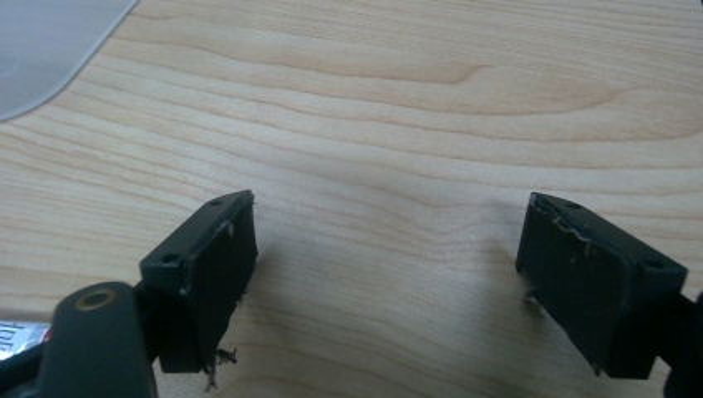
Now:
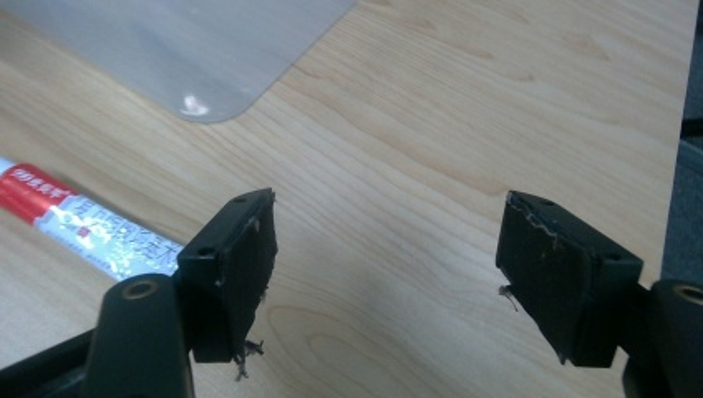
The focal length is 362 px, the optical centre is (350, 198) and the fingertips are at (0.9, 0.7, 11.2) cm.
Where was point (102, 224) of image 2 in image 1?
out of view
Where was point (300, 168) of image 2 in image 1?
[162, 136]
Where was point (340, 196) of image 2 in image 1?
[231, 154]
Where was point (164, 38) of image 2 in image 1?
out of view
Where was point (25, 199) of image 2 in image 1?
out of view
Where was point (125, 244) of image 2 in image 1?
out of view
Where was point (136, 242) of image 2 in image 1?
out of view
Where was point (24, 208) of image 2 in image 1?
out of view
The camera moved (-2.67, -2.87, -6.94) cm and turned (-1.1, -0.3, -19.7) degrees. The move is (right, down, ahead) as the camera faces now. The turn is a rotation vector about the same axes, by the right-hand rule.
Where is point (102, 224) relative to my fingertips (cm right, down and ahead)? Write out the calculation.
In image 1: out of view, so can't triangulate
Estimated depth ≈ 14.8 cm
Right of the camera ≈ -10.3 cm
Down from the camera ≈ 1.1 cm
Offset = (right, down, depth) - fingertips = (-10.3, 1.1, 14.8) - (0.9, 0.7, 11.2) = (-11.2, 0.4, 3.6) cm
Would the fingertips close on that exact spot? no
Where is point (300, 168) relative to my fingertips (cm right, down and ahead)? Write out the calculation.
In image 1: (162, 136)
Lens distortion: small
Without the rotation = (162, 136) rotated by (1.1, 0.3, 19.7) degrees = (197, 69)
Parallax in x = 197 - 300 = -103 px
Pixels from centre = 197 - 350 = -153 px
Depth = (focal length * move right - pixels from centre * move ahead) / parallax = (362 * (-2.67) - (-153) * (-6.94)) / (-103) = (-966.54 - 1061.82) / (-103) = -2028.36 / (-103) = 19.7 cm
Right of the camera = (x - centre x) * depth / focal length = (300 - 350) * 19.7 / 362 = -2.7 cm
Down from the camera = (y - centre y) * depth / focal length = (168 - 198) * 19.7 / 362 = -1.6 cm
Offset = (right, down, depth) - fingertips = (-2.7, -1.6, 19.7) - (0.9, 0.7, 11.2) = (-3.6, -2.3, 8.5) cm
Would the fingertips close on that exact spot? no
